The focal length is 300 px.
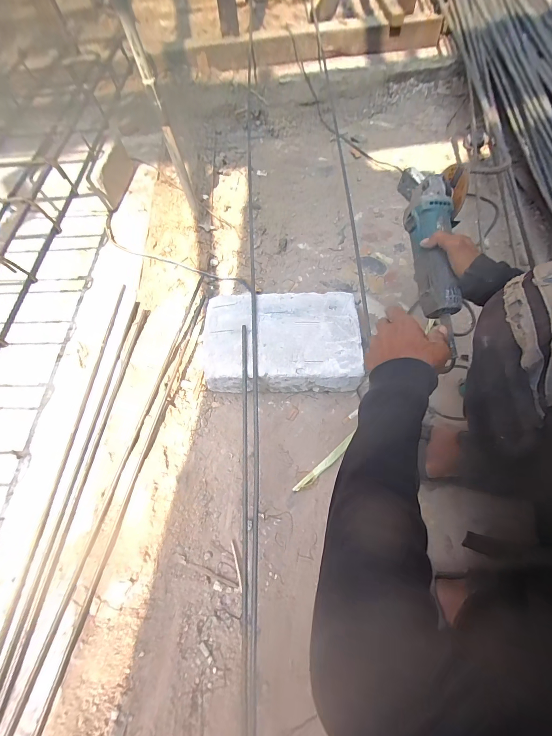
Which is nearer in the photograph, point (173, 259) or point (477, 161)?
point (173, 259)

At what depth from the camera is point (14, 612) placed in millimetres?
479

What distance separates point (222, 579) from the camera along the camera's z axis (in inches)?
20.66

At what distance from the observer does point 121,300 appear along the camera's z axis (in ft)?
2.41

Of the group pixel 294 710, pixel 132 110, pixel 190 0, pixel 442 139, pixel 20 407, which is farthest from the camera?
pixel 190 0

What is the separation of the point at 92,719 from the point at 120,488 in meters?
0.30

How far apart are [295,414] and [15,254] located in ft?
2.89

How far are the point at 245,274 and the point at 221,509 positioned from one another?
579 mm

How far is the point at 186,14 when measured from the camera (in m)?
1.54

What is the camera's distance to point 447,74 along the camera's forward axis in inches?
44.26

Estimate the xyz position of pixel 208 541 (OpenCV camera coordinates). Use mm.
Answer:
(-123, 315, 550)

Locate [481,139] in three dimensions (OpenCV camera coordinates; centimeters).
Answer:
(63.6, -70.7, 93.9)

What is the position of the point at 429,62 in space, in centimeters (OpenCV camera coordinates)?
(55.9, -111.4, 110.8)

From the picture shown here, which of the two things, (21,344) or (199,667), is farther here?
(21,344)

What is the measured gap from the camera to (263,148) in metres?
1.07

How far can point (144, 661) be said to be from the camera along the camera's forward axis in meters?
0.47

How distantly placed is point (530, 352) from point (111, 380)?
0.69 meters

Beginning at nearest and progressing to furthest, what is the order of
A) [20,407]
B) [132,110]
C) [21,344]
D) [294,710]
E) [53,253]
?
[294,710], [20,407], [21,344], [53,253], [132,110]

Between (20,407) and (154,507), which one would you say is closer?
(154,507)

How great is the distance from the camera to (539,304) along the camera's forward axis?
23.2cm

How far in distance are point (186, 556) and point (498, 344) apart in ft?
1.87

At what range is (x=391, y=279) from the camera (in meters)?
0.77

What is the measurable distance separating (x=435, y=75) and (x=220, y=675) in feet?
5.96
